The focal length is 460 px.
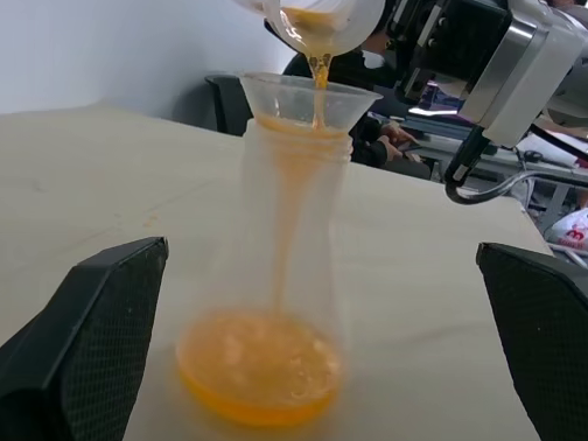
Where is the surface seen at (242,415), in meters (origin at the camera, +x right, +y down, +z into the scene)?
(-0.024, 0.089, 0.208)

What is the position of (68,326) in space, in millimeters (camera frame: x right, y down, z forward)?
(-31, 14, 62)

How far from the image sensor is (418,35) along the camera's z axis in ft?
0.681

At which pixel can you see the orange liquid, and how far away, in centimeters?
[256,371], 22.8 centimeters

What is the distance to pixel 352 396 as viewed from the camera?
0.763 feet

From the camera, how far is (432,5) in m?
0.200

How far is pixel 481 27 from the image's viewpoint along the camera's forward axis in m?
0.191

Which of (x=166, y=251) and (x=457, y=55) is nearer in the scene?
(x=166, y=251)

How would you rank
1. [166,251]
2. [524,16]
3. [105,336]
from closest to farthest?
[105,336], [166,251], [524,16]

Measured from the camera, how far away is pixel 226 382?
0.218 m

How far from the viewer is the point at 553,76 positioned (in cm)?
19.4

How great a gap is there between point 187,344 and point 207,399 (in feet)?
0.112

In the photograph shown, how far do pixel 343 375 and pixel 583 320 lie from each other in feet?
0.626

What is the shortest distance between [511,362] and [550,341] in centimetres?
1.7

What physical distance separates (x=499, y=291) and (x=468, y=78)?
13.8cm

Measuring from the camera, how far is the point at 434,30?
19.5cm

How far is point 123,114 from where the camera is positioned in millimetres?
811

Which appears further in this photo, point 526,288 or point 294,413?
point 294,413
